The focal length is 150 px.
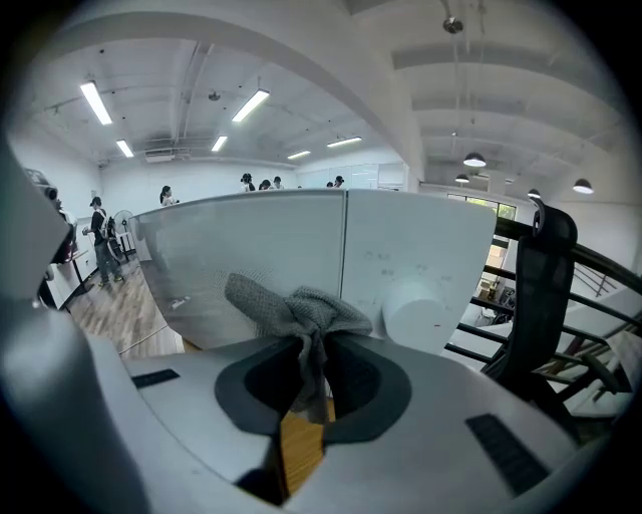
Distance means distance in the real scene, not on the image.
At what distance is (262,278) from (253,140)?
6015 millimetres

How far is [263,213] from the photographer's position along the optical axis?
0.09m

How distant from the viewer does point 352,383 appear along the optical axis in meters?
0.07

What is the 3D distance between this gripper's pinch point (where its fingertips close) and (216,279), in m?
0.10

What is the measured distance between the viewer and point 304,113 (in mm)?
3088

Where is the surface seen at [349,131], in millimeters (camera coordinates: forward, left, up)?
(3867, -897, 3782)

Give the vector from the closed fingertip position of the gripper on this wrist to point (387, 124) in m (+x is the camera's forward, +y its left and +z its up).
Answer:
(1.675, -1.032, 2.019)

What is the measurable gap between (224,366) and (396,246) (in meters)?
0.10

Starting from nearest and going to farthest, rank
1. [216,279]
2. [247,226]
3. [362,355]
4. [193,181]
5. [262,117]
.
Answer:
[362,355]
[247,226]
[216,279]
[262,117]
[193,181]

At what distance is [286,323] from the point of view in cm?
9.6

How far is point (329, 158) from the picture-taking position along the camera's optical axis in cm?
508.1

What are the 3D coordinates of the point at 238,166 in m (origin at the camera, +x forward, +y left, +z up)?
(4.489, 2.873, 3.073)

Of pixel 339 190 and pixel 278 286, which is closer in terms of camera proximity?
pixel 339 190

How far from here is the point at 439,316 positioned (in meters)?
0.08

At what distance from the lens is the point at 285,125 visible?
3585 mm

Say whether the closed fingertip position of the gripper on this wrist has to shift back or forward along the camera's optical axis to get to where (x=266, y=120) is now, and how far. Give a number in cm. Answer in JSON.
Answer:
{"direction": "forward", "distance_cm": 311.5}

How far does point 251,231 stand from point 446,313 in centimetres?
14.2

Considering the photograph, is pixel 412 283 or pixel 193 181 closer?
pixel 412 283

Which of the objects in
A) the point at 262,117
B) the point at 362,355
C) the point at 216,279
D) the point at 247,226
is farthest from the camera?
the point at 262,117

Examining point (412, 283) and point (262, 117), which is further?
point (262, 117)

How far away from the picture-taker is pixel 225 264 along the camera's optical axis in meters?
0.12

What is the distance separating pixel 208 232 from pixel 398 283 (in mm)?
157

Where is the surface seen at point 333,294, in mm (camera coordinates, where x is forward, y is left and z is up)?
(96, -8, -26)

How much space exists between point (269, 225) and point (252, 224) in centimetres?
1.3

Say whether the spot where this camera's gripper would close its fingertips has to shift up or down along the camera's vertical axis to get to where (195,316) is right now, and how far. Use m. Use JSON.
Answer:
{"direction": "down", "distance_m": 0.026}

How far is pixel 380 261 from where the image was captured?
0.08 metres

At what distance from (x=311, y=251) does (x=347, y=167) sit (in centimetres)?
573.7
